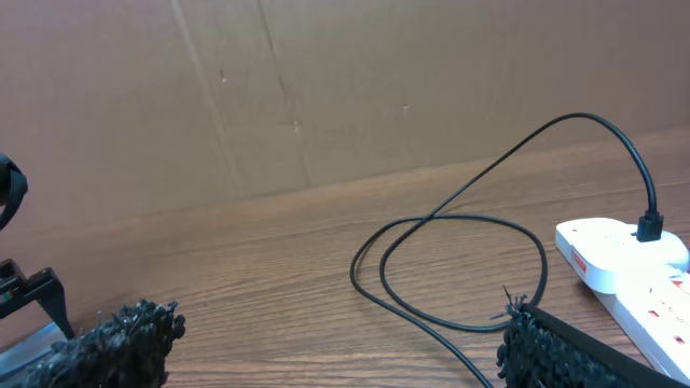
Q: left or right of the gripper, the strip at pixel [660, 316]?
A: Right.
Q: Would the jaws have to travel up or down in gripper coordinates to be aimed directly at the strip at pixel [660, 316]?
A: Go down.
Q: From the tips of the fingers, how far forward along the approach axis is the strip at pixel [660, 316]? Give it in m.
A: 0.116 meters along the approach axis.
